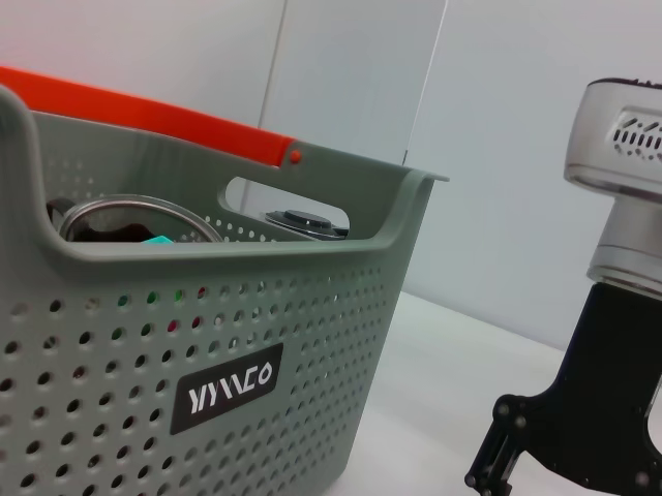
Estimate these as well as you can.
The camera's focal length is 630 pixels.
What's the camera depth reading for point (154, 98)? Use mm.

514 mm

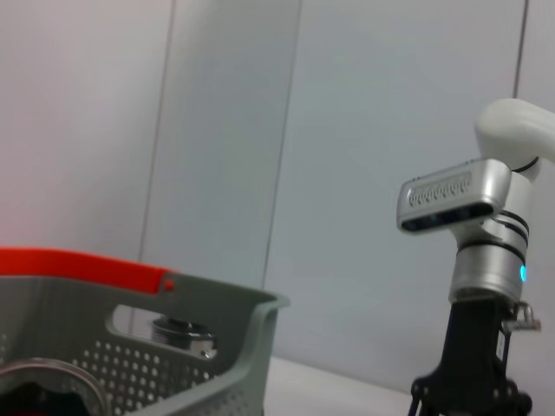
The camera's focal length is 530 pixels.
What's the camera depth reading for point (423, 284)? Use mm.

898 mm

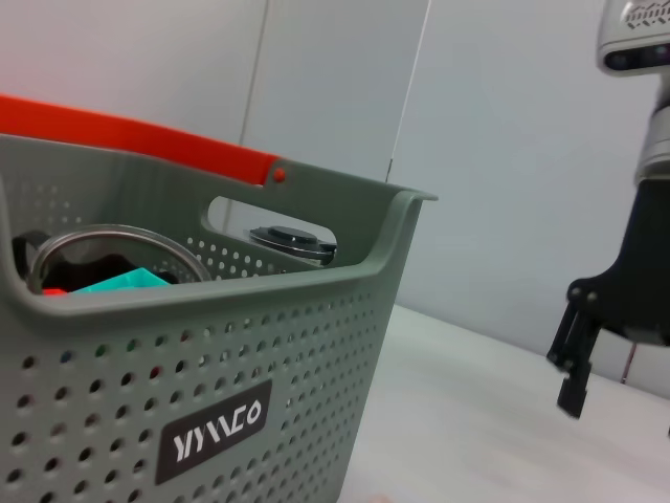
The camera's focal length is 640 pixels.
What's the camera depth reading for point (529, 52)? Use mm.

888 mm

